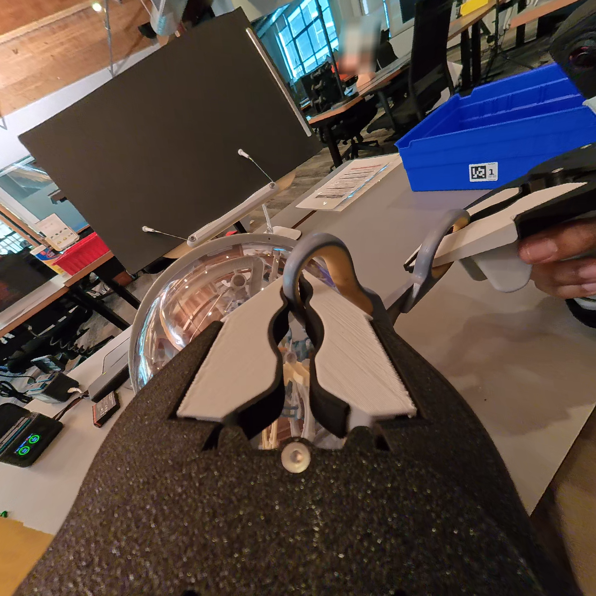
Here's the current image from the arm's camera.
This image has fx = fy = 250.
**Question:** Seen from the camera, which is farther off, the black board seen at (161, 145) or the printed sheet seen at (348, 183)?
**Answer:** The printed sheet

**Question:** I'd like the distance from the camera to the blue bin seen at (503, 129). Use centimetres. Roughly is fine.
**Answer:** 34cm

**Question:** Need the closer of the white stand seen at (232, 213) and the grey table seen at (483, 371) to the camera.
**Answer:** The grey table

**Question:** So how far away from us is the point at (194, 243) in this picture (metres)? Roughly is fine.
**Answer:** 0.48m

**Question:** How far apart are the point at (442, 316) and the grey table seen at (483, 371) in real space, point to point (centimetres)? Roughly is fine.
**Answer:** 7cm

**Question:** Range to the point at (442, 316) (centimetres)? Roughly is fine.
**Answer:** 29cm

